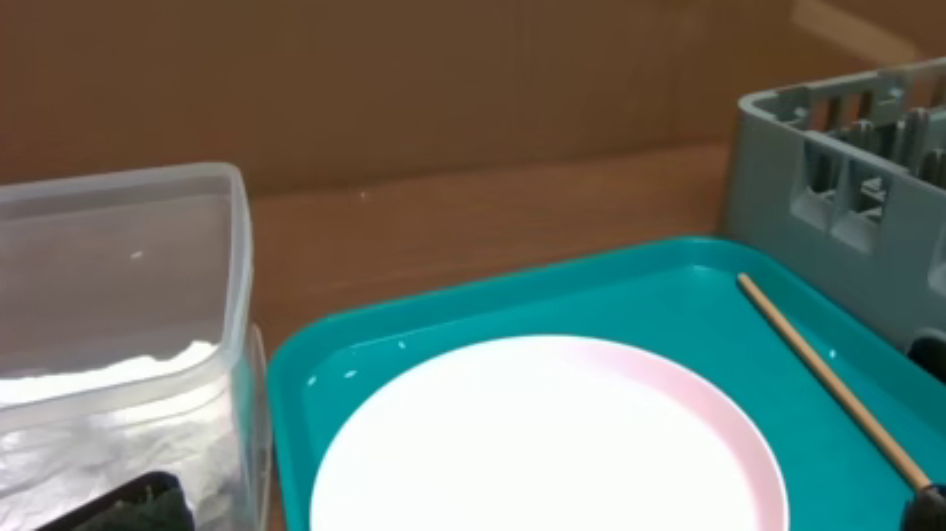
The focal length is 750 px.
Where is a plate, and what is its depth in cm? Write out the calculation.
Position in the image: (550, 516)
Opposite edges: (312, 498), (784, 498)
Size in pixels = 784 − 312 = 472 px
True size ≈ 18.4 cm
Depth = focal length × true size ÷ size in pixels = 750 × 18.4 ÷ 472 = 29.2 cm
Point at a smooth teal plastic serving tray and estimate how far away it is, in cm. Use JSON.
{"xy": [651, 296], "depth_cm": 45.2}
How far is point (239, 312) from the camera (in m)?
0.26
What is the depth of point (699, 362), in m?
0.40
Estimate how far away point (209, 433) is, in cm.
25.0
